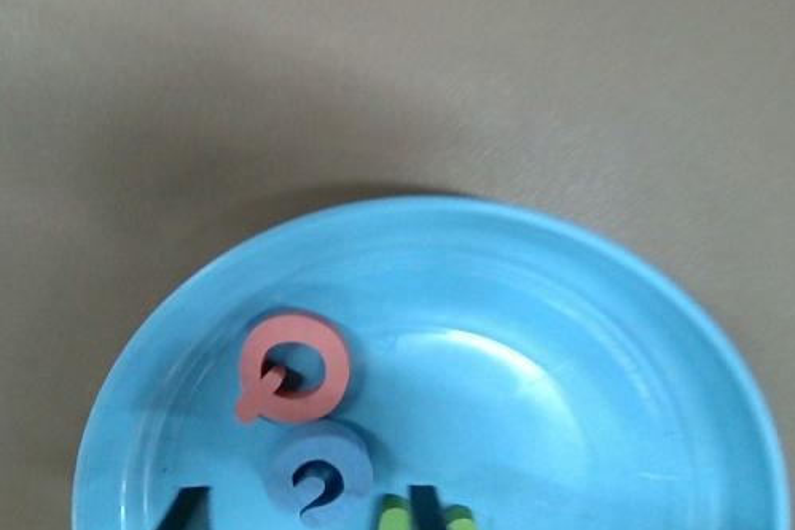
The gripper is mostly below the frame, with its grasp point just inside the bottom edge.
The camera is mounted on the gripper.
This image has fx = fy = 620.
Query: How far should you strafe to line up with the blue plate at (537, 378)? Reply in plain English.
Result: 0.067 m to the right to line up with the blue plate.
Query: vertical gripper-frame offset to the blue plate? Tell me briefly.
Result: About 0.032 m up.
